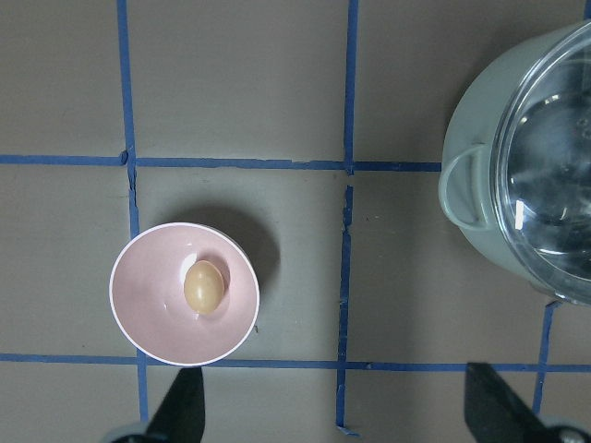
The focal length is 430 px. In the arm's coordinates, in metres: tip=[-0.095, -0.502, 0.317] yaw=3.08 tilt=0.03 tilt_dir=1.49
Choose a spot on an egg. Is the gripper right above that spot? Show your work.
Egg: at (204, 281)
Spot straight below the gripper: (311, 233)
Gap right in the image ≈ -0.116 m
Gap up in the image ≈ -0.043 m
Image right, in the arm's axes = (cos(yaw), sin(yaw)) = (cos(3.08), sin(3.08)) = (-0.998, 0.062)
Image up, in the arm's axes = (-sin(yaw), cos(yaw)) = (-0.062, -0.998)
Move = gap right · image right + gap up · image up = -0.116 · (-0.998, 0.062) + (-0.043) · (-0.062, -0.998) = (0.118, 0.036) m
Target = tip + move = (-0.095, -0.502) + (0.118, 0.036) = (0.023, -0.466) m
Length of the move = √(0.118² + 0.036²) = 0.123 m
Lined up (within 0.02 m)? 0.123 ≥ 0.02, so no
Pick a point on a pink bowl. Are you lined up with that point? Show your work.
Pink bowl: at (154, 317)
Spot straight below the gripper: (311, 233)
Gap right in the image ≈ -0.174 m
Gap up in the image ≈ -0.085 m
Image right, in the arm's axes = (cos(yaw), sin(yaw)) = (cos(3.08), sin(3.08)) = (-0.998, 0.062)
Image up, in the arm's axes = (-sin(yaw), cos(yaw)) = (-0.062, -0.998)
Move = gap right · image right + gap up · image up = -0.174 · (-0.998, 0.062) + (-0.085) · (-0.062, -0.998) = (0.179, 0.074) m
Target = tip + move = (-0.095, -0.502) + (0.179, 0.074) = (0.084, -0.428) m
Length of the move = √(0.179² + 0.074²) = 0.194 m
Lined up (within 0.02 m)? 0.194 ≥ 0.02, so no
